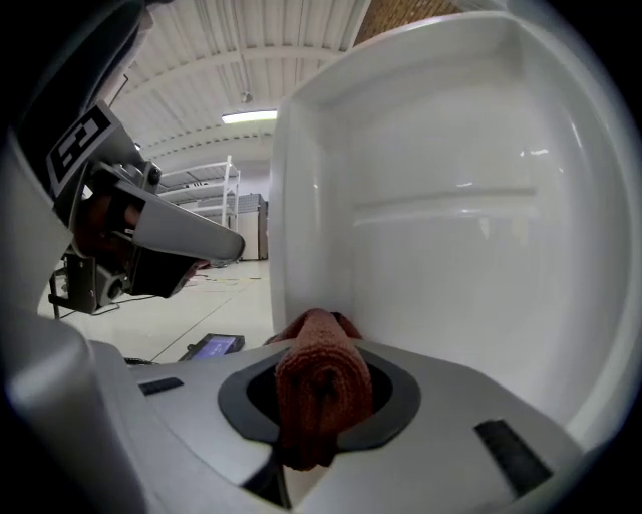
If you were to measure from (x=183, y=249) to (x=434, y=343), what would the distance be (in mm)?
182

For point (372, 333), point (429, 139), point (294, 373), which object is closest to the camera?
point (294, 373)

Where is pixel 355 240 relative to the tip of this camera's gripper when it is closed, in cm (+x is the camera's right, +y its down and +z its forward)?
(3.6, -6.7, 2.3)

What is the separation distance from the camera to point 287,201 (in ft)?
0.460

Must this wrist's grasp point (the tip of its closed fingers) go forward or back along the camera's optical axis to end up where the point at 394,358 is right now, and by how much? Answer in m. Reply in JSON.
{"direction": "back", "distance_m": 0.038}

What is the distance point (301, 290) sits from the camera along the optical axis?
0.486 feet

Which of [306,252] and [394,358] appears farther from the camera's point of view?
[306,252]

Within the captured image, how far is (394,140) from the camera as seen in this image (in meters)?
0.102

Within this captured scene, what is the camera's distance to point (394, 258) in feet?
0.363

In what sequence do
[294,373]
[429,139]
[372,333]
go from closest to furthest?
[294,373] < [429,139] < [372,333]

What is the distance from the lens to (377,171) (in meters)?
0.115

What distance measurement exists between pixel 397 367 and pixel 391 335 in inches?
2.29

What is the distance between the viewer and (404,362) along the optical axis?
0.064 meters

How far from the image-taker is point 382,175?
0.371ft

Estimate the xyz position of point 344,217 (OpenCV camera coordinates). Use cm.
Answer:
(2.0, -3.6, 13.6)

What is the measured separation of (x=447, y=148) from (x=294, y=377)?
0.568ft

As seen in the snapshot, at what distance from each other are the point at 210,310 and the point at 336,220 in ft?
1.809

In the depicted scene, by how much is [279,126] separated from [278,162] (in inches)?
2.02

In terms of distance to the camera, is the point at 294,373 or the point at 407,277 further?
the point at 407,277

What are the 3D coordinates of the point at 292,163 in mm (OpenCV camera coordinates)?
(-31, -96, 139)

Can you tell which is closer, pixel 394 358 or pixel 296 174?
pixel 394 358

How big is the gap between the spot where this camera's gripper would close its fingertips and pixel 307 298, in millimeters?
43

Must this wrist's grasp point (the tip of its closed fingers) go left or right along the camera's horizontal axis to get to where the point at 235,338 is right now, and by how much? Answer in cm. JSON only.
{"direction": "left", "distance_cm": 17.0}

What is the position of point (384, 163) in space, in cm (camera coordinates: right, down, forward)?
(5.2, -7.9, 11.1)

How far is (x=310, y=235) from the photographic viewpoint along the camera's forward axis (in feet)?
0.476

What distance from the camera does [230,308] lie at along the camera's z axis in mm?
474

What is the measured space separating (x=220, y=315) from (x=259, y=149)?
4.281 m
